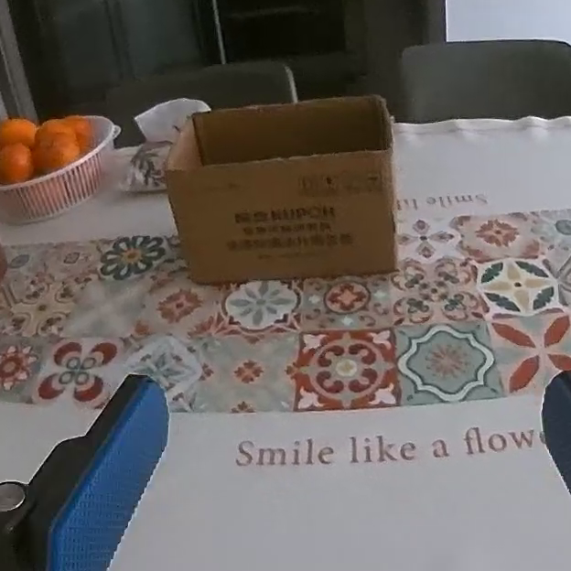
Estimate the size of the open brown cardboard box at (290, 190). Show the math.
True size ≈ 22.9 cm
Edge pixels: (169, 199), (394, 184)
Size in the image = √((394 - 169)² + (199 - 184)²) = 225 px
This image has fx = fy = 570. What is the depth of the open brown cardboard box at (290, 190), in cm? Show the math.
Depth = focal length · true size / size in the image = 570 · 22.9 / 225 = 58.0 cm
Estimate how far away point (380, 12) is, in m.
1.842
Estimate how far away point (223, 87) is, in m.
0.954
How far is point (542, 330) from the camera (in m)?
0.525
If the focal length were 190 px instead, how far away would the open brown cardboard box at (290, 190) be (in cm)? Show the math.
Depth = focal length · true size / size in the image = 190 · 22.9 / 225 = 19.3 cm
